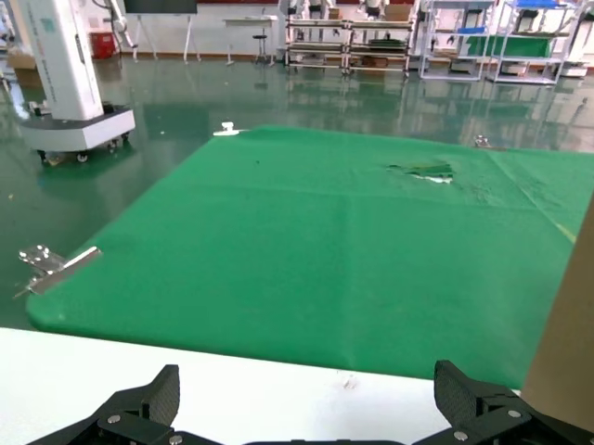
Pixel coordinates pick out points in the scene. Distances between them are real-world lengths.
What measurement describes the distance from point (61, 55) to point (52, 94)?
264 mm

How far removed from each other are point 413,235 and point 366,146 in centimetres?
31.4

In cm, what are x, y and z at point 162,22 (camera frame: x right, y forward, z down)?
(-195.6, 535.9, -294.6)

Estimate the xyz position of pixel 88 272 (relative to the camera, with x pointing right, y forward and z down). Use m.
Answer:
(-0.204, 0.359, 0.051)

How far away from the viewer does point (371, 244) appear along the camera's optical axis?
413 mm

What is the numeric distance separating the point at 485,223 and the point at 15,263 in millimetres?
1824

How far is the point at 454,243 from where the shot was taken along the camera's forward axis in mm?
419

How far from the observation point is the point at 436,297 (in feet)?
1.110

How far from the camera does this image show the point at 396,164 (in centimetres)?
62.8

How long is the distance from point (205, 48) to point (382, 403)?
609.9cm

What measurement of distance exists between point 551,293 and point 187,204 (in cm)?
42.5

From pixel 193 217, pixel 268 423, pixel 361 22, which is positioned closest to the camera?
pixel 268 423

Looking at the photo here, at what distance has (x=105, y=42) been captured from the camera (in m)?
5.558

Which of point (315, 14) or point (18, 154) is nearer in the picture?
point (18, 154)

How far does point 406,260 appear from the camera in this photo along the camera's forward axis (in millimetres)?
387

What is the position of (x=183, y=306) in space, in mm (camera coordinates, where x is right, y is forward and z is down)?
(-98, 320, 76)

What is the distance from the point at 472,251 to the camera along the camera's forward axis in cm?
40.4

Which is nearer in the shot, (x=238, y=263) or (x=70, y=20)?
(x=238, y=263)

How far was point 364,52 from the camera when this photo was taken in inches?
200.81

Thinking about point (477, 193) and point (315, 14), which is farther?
point (315, 14)

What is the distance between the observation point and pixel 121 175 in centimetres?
234.8

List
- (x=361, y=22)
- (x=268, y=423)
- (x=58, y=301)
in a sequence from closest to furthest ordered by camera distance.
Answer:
1. (x=268, y=423)
2. (x=58, y=301)
3. (x=361, y=22)

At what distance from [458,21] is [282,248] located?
18.216 feet
